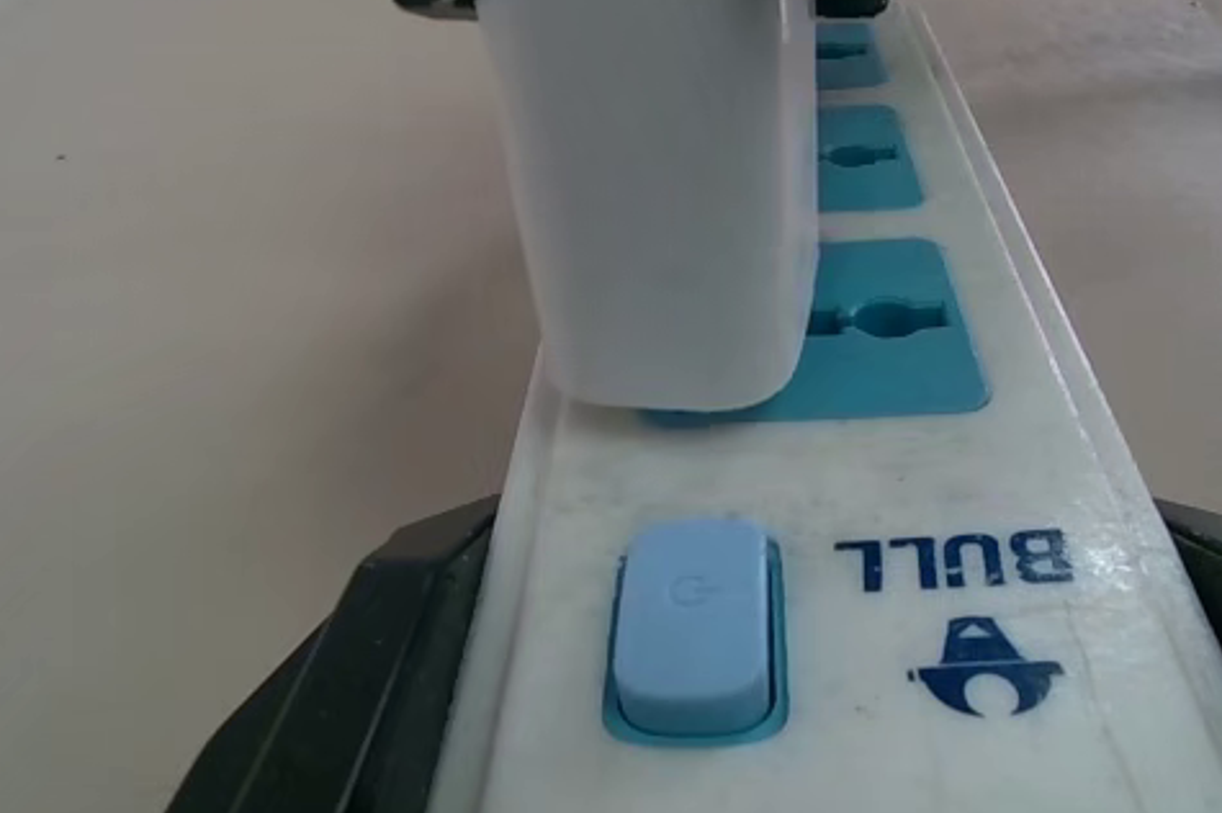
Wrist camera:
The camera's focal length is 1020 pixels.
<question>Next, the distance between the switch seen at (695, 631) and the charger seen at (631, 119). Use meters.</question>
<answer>approx. 0.036 m</answer>
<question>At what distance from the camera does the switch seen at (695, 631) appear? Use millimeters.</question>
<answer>approx. 71 mm</answer>
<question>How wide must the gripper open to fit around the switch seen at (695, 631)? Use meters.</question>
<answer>approx. 0.011 m</answer>
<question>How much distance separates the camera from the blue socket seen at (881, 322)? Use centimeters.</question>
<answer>approx. 10.9 cm</answer>
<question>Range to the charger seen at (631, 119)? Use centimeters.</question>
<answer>approx. 7.2 cm</answer>
